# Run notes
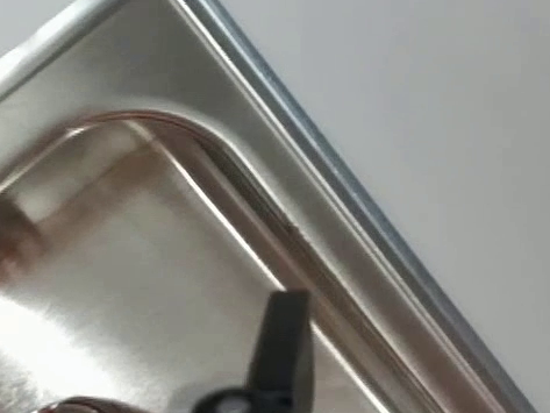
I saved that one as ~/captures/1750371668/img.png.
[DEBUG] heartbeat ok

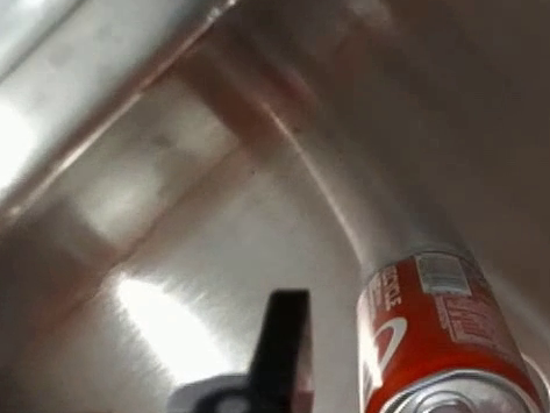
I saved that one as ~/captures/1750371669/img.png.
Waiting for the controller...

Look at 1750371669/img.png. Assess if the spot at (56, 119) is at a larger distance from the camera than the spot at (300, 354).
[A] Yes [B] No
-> [A]
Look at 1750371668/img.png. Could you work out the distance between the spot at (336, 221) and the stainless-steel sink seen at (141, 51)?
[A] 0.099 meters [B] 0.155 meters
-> [A]
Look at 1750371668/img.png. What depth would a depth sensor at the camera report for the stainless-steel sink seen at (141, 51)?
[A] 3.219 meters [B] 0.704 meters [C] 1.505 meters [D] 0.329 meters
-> [D]
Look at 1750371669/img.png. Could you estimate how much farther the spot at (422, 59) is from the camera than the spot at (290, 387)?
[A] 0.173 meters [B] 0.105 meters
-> [B]
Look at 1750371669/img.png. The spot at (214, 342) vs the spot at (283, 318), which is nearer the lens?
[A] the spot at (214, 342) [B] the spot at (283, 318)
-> [B]
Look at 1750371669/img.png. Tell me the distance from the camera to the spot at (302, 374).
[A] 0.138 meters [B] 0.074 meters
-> [A]
